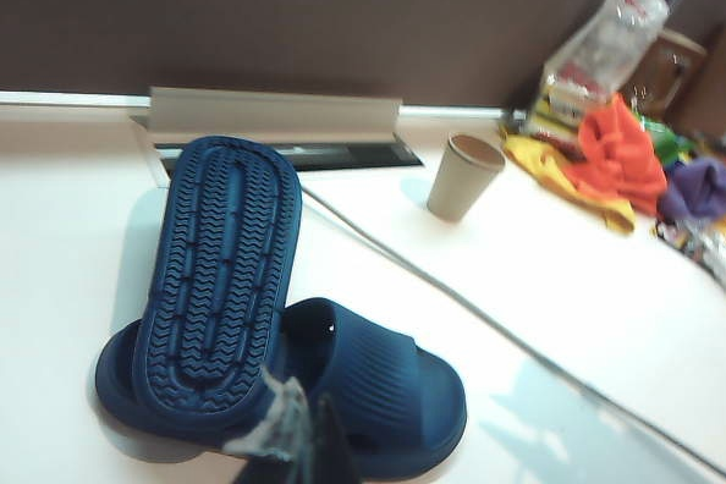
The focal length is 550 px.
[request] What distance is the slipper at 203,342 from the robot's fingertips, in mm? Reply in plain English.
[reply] Distance is 307 mm.
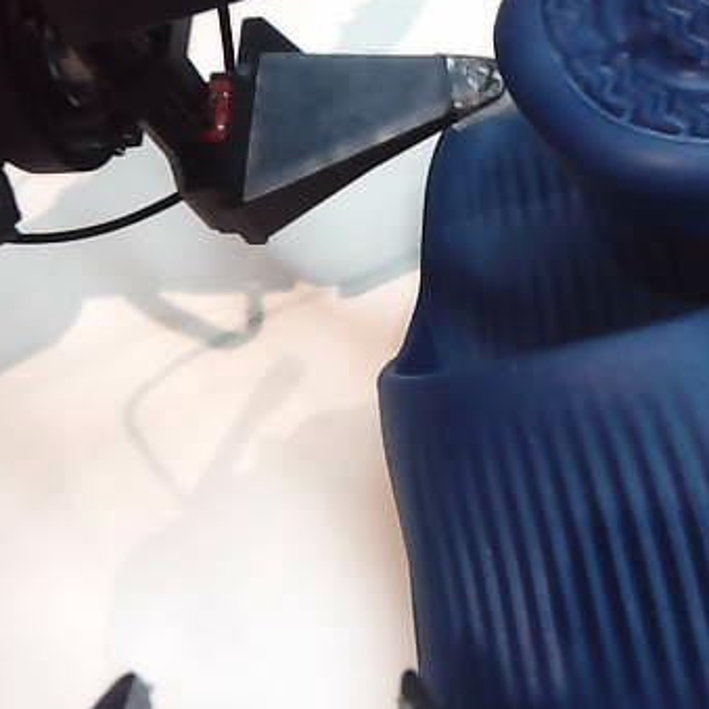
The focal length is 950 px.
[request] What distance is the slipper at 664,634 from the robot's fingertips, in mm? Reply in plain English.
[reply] Distance is 113 mm.
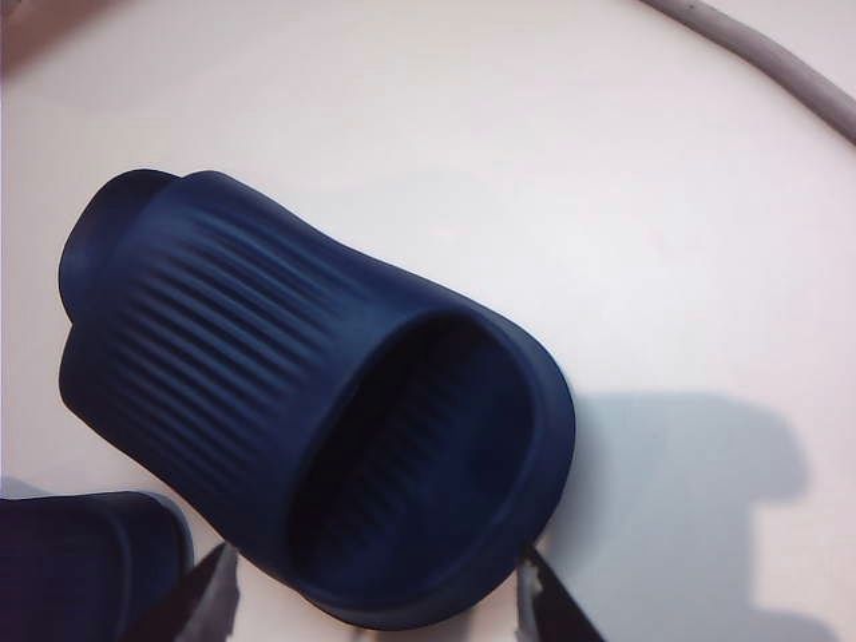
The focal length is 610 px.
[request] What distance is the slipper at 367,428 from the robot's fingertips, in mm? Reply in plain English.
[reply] Distance is 98 mm.
